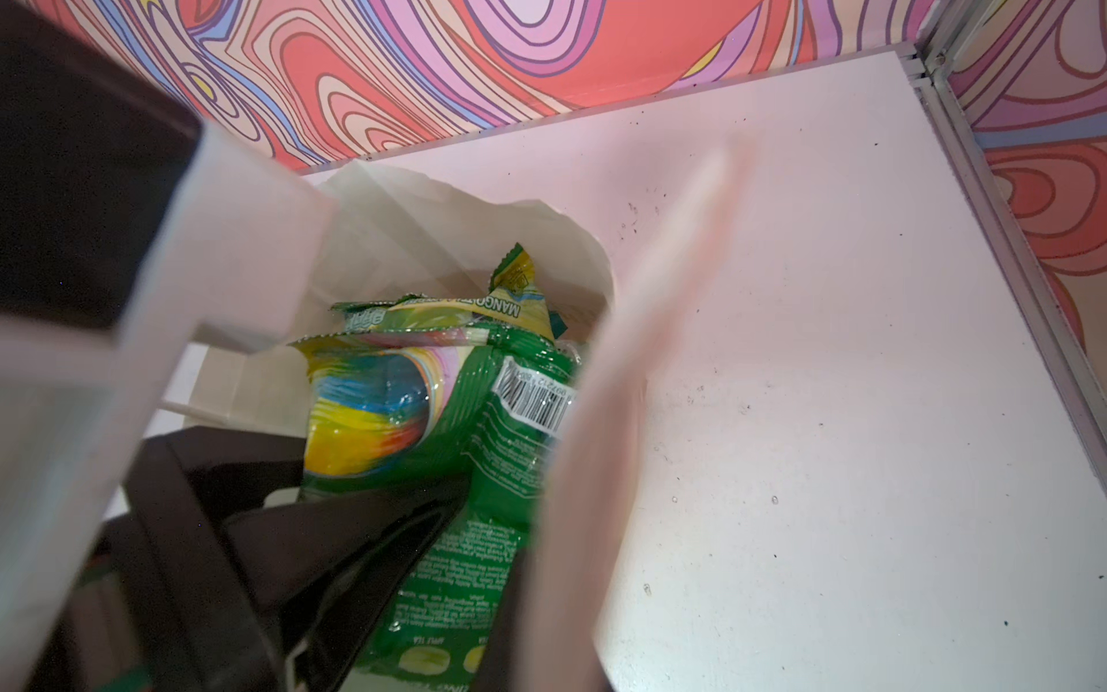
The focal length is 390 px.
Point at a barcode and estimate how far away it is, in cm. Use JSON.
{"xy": [536, 397], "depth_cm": 14.1}
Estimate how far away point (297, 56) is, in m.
0.51
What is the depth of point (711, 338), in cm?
37.5
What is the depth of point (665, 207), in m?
0.44
